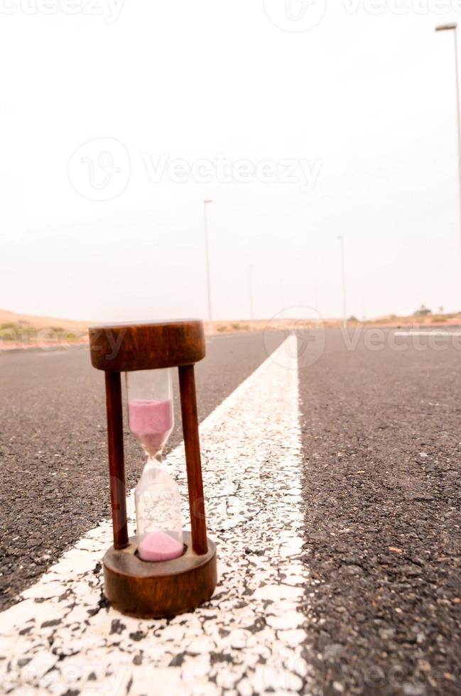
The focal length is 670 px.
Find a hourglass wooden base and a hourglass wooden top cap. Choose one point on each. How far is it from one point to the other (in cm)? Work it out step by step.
Hourglass wooden base: pixel (158, 582), depth ≈ 29.3 cm
Hourglass wooden top cap: pixel (146, 345), depth ≈ 29.4 cm
Difference in the image plane ≈ 10.4 cm
Depth difference = 29.4 - 29.3 = 0.1 cm
Total distance = √(difference in the image plane² + depth difference²) = √(10.4² + 0.1²) = 10.4 cm
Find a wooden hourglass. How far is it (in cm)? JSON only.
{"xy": [198, 548], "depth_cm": 31.1}
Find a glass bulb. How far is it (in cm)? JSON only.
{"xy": [155, 471], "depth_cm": 32.8}
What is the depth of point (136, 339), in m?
0.29
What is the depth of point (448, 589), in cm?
29.7
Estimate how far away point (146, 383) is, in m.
0.31
